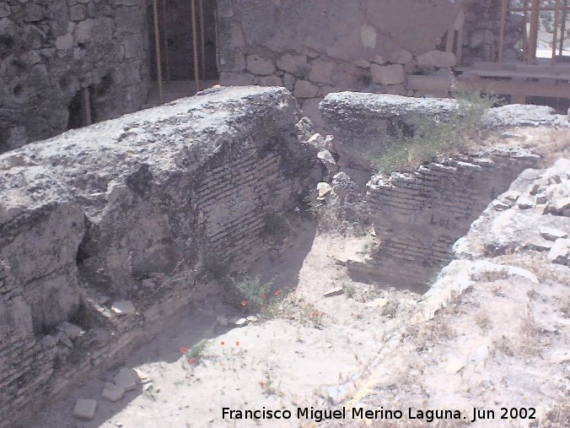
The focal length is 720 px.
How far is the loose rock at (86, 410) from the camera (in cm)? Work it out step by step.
Edges: (73, 409), (96, 409)
Actual size ≈ 13.1 cm
Apparent size = 96 − 73 = 23 px
Distance = focal length × actual size ÷ apparent size = 720 × 13.1 ÷ 23 = 410.1 cm
